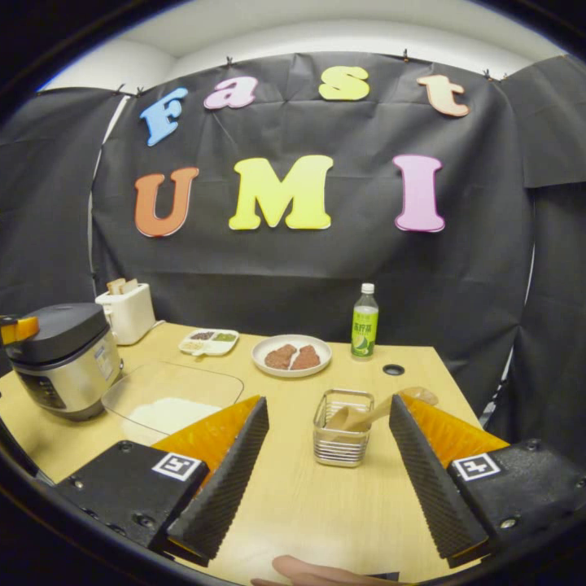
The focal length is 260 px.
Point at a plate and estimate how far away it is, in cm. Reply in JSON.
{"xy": [299, 340], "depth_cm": 73.0}
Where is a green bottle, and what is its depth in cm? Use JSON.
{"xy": [364, 316], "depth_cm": 63.3}
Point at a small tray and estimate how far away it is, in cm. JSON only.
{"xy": [212, 347], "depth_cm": 67.1}
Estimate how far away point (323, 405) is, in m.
0.36
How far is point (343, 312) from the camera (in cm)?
88.8
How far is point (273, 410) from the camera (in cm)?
43.9
